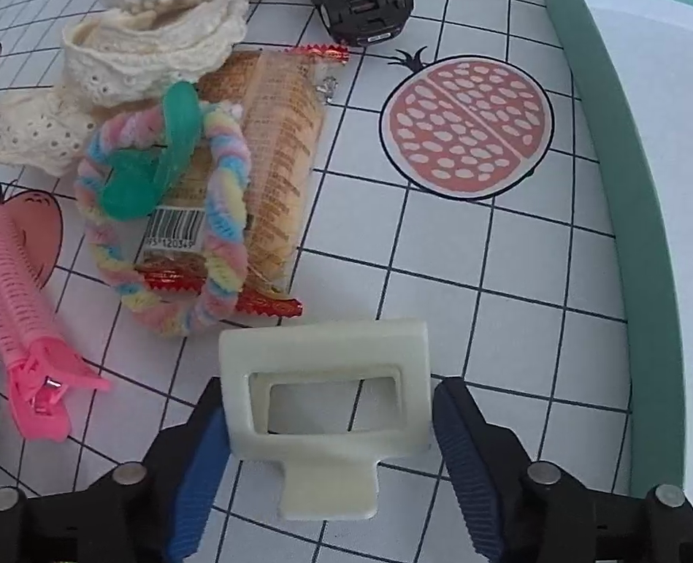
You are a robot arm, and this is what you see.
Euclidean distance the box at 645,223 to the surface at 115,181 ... 15.7 cm
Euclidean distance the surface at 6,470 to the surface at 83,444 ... 4.6 cm
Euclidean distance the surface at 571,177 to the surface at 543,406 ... 8.1 cm
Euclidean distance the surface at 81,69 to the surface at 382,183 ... 10.4 cm
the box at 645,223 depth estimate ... 11.4 cm
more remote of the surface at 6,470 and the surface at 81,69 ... the surface at 6,470
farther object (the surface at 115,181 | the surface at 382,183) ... the surface at 382,183
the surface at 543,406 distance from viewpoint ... 12.5 cm
